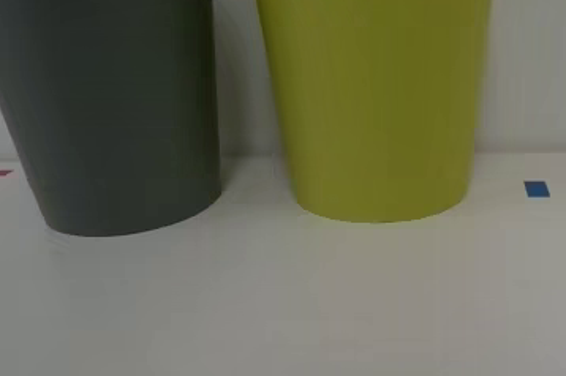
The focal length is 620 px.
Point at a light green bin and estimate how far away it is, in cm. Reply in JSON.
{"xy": [375, 48], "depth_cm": 43.2}
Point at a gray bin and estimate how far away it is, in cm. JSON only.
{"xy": [103, 68], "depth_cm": 43.5}
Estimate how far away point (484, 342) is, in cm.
34.6
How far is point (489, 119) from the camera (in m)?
0.635
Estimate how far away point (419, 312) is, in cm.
37.8
